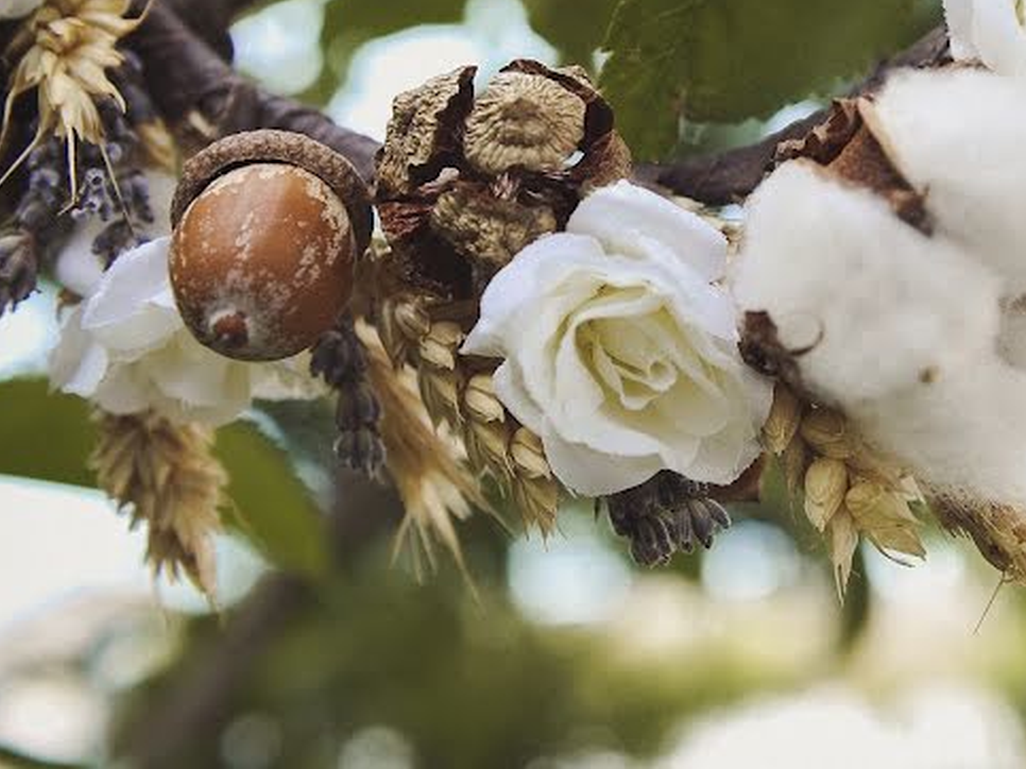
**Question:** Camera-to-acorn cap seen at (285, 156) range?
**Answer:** Approx. 9.1in

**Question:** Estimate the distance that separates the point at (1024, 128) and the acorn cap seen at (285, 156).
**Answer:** Approx. 3.1in

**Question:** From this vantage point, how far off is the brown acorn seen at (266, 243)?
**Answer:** Approx. 8.7in

